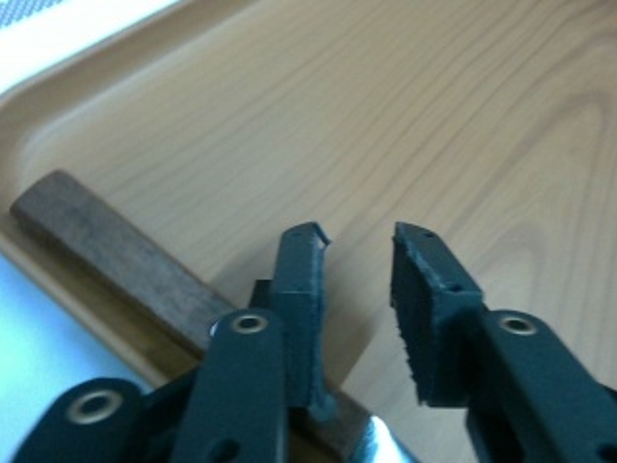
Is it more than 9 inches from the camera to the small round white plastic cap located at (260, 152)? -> small round white plastic cap not found
What's the spatial distance between the dark wooden handle located at (93, 236) and the surface at (187, 58)? -> ~3.0 inches
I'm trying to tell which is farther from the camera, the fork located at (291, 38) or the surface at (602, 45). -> not in this picture
Which is the far one, the surface at (6, 338) or the surface at (492, 112)? -> the surface at (492, 112)
